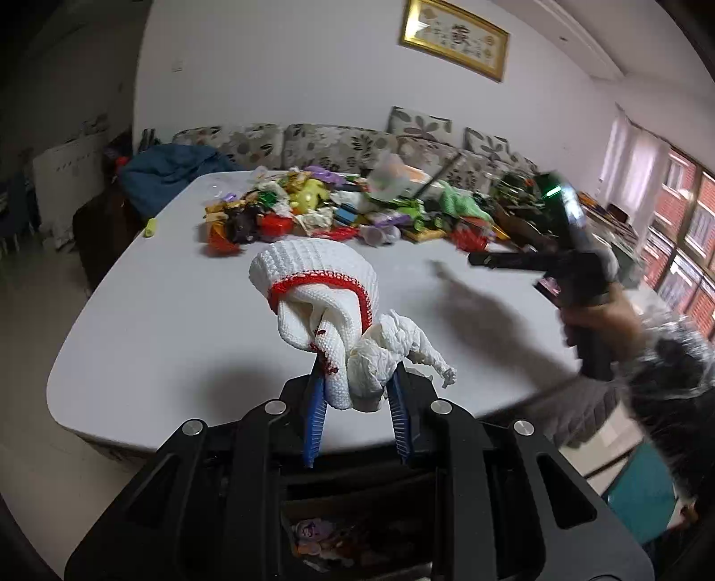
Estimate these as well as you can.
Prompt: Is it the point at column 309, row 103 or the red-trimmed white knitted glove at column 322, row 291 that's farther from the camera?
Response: the point at column 309, row 103

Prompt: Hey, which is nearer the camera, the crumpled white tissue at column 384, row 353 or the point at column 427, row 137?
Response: the crumpled white tissue at column 384, row 353

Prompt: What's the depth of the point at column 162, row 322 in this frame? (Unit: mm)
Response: roughly 230 millimeters

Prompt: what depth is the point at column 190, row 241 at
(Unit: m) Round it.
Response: roughly 0.36 meters

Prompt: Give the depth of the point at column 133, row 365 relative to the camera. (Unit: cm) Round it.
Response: roughly 18 centimeters

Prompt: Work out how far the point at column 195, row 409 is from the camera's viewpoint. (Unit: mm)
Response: roughly 170 millimeters

